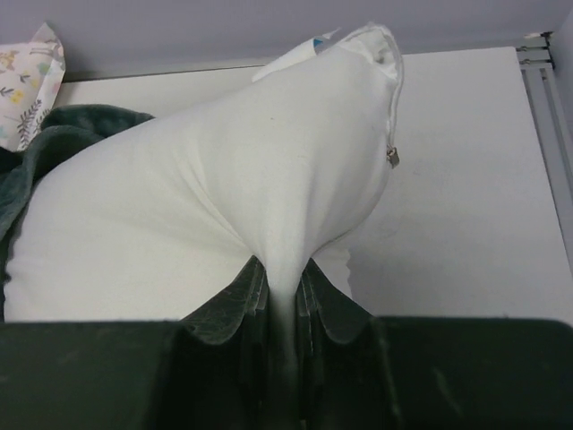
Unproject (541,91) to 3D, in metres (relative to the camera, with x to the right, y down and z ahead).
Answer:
(0.418, -0.217, 0.561)

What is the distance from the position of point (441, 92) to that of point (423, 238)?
266 mm

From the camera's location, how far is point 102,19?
628 mm

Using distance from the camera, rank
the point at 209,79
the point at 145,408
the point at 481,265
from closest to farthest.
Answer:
1. the point at 145,408
2. the point at 481,265
3. the point at 209,79

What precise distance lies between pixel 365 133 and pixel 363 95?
20 millimetres

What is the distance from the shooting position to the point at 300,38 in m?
0.62

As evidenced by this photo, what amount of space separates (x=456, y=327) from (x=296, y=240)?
0.307 ft

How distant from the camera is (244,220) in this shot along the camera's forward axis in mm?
143

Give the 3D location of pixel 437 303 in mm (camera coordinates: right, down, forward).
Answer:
(198, 103, 454)

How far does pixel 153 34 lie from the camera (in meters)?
0.65

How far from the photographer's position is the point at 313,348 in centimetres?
7.5

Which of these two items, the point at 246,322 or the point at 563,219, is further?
the point at 563,219

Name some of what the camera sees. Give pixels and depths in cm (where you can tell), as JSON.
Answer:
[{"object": "printed pillow", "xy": [26, 81], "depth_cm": 65.0}, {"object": "tag", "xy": [300, 55]}]

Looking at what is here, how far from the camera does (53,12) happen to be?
0.63 metres

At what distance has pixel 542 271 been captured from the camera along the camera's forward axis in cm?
45.0

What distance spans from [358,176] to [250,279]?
67 mm

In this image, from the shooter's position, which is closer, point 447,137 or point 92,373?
point 92,373

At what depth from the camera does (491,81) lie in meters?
0.57
